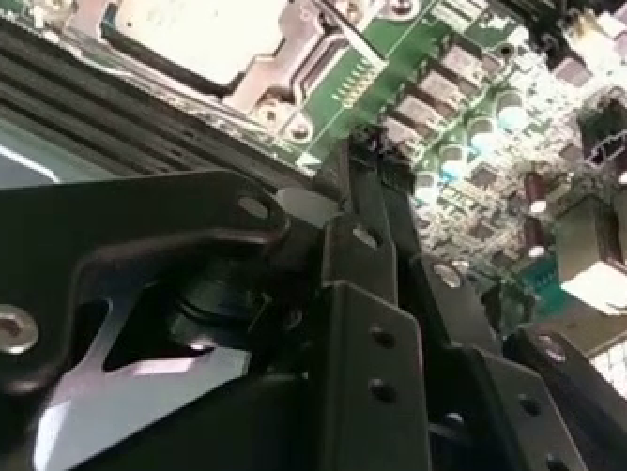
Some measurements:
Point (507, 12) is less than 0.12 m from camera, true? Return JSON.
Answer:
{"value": false}
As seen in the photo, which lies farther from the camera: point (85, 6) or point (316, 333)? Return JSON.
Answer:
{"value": "point (85, 6)"}
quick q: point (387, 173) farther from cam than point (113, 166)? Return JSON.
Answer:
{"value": false}
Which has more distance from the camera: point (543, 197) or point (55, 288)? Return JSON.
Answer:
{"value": "point (543, 197)"}
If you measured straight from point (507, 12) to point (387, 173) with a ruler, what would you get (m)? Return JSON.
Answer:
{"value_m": 0.071}
